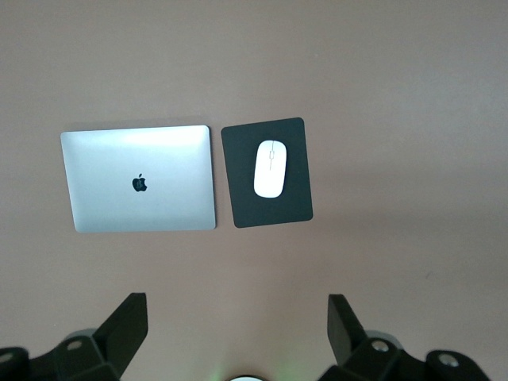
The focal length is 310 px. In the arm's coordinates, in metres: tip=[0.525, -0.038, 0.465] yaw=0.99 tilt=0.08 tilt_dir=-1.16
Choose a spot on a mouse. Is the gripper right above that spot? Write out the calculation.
Mouse: pixel (270, 168)
Spot straight below the gripper: (260, 190)
Gap right in the image ≈ 0.019 m
Gap up in the image ≈ 0.044 m
Image right, in the arm's axes = (cos(yaw), sin(yaw)) = (cos(0.99), sin(0.99)) = (0.549, 0.836)
Image up, in the arm's axes = (-sin(yaw), cos(yaw)) = (-0.836, 0.549)
Move = gap right × image right + gap up × image up = 0.019 × (0.549, 0.836) + 0.044 × (-0.836, 0.549) = (-0.026, 0.040) m
New position = tip + move = (0.525, -0.038) + (-0.026, 0.040) = (0.499, 0.002) m
Length of the move = √((-0.026)² + 0.040²) = 0.048 m
Lined up (within 0.02 m)? 0.048 ≥ 0.02, so no
